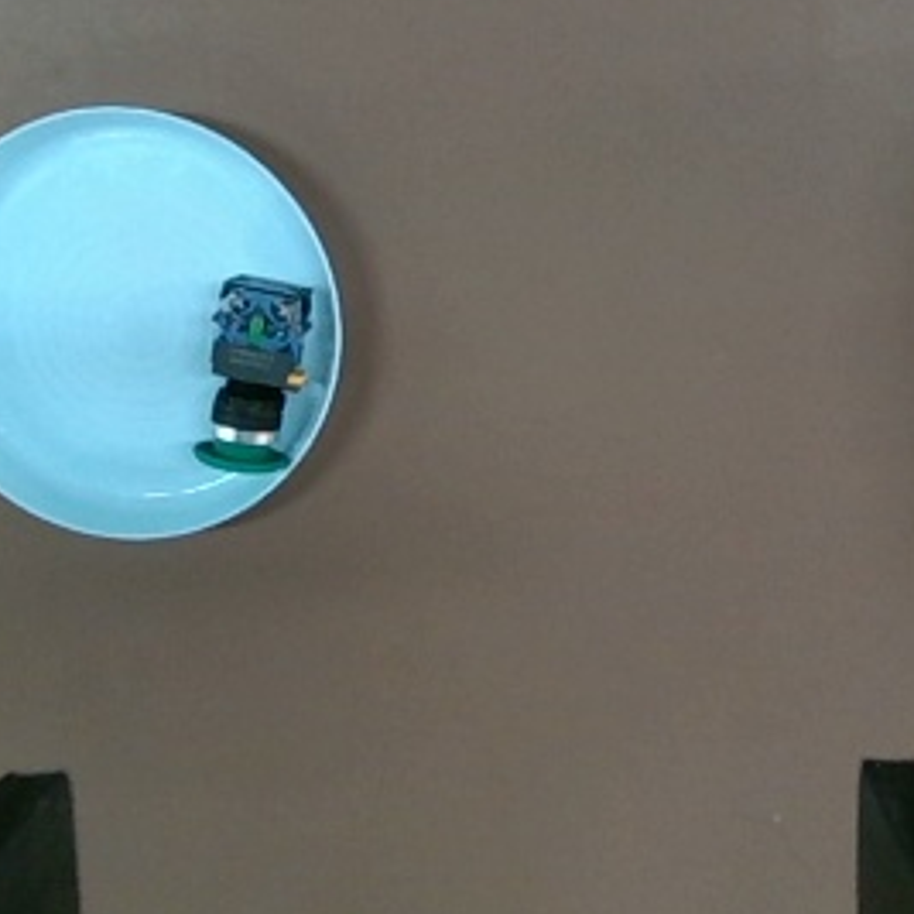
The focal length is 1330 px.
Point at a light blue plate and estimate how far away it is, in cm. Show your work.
Location: (80, 248)
Opposite edges: (31, 507), (218, 134)
Span in pixels = √((218 − 31)² + (507 − 134)²) = 417 px
True span ≈ 18.1 cm
Distance = focal length × true span ÷ span in pixels = 1330 × 18.1 ÷ 417 = 57.7 cm
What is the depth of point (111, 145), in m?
0.56
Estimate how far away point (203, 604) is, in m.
0.59
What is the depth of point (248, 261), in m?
0.56
